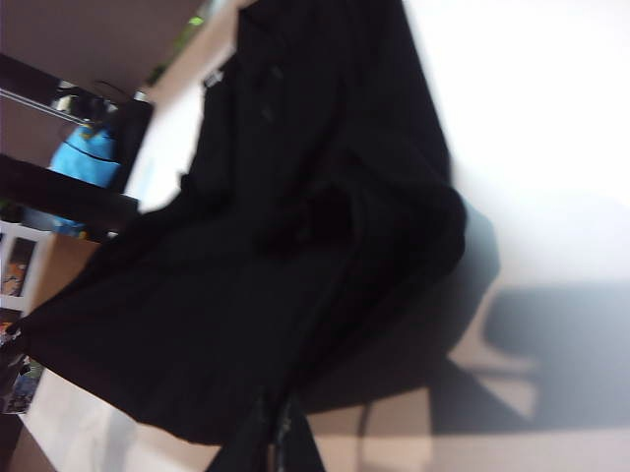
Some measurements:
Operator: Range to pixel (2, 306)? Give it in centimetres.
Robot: 77.4 centimetres
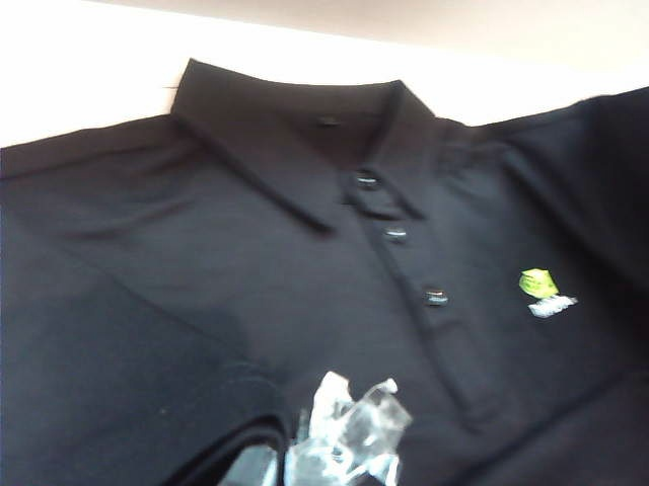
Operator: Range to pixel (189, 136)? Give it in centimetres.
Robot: 24.7 centimetres
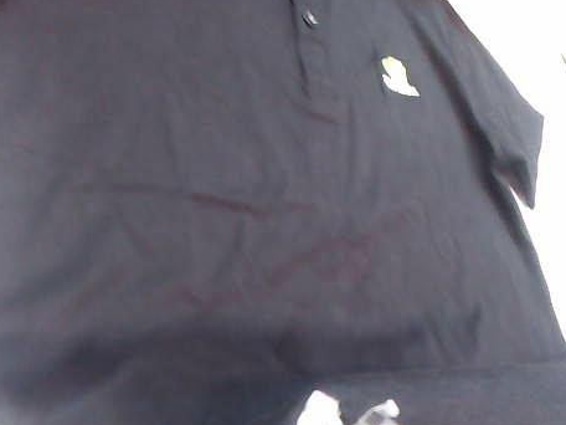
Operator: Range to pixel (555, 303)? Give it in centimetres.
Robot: 54.1 centimetres
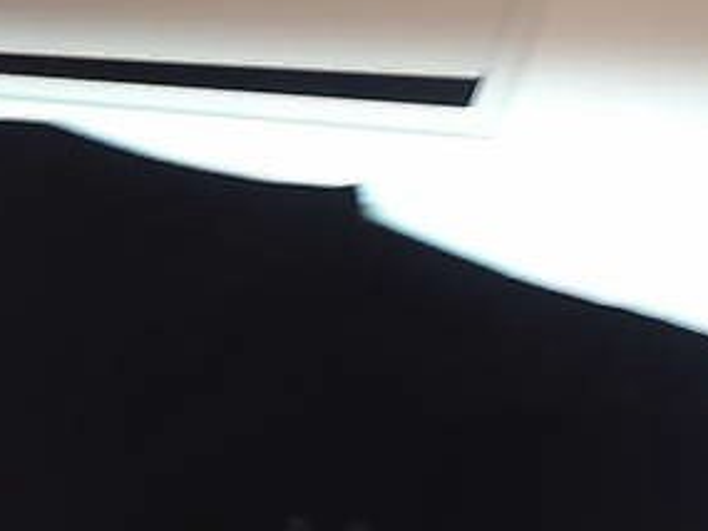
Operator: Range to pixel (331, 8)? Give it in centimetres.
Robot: 49.9 centimetres
